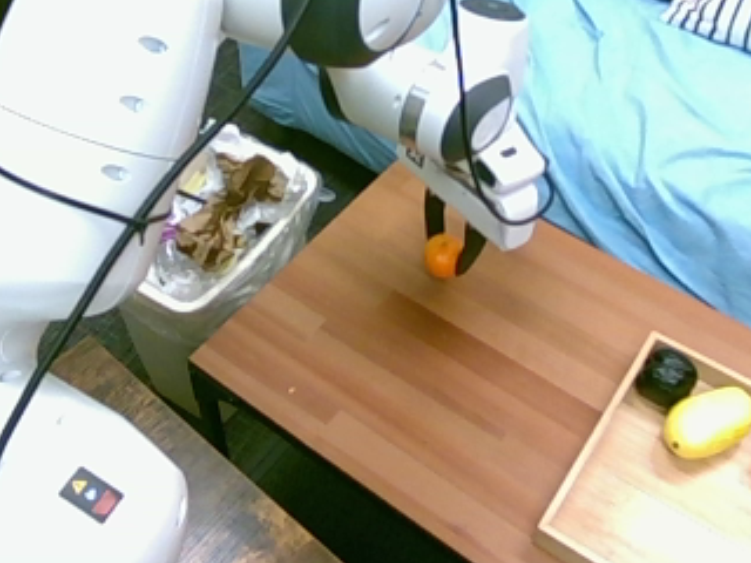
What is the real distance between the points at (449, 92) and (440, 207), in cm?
27.0
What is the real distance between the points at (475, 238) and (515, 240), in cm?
6.8
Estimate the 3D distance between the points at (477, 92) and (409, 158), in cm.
25.7
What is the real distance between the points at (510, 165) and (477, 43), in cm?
14.6
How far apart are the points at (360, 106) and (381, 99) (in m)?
0.026
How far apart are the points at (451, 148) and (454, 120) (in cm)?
3.0
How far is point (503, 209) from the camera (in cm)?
97.4
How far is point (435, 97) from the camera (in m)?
0.864
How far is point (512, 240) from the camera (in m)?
0.997
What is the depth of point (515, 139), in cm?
98.9
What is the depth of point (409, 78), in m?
0.878
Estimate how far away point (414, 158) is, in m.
1.101
